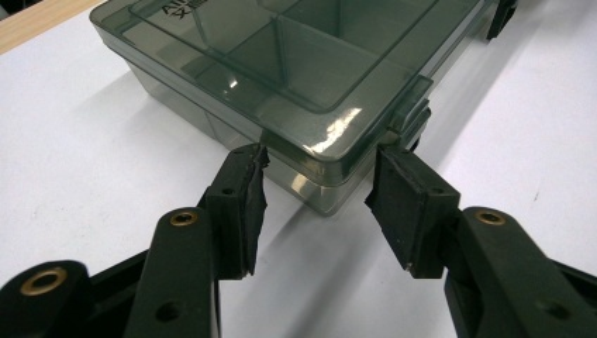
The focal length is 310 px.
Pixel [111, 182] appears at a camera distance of 6 in.
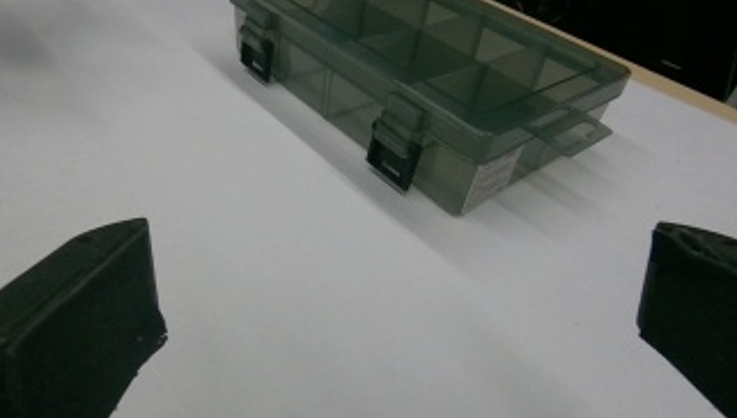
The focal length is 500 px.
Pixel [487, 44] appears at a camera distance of 13 in.
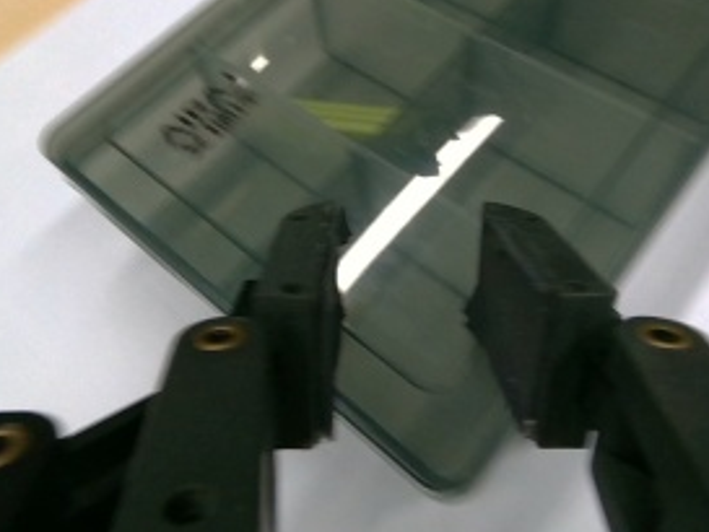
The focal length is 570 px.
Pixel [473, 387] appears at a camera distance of 6 in.
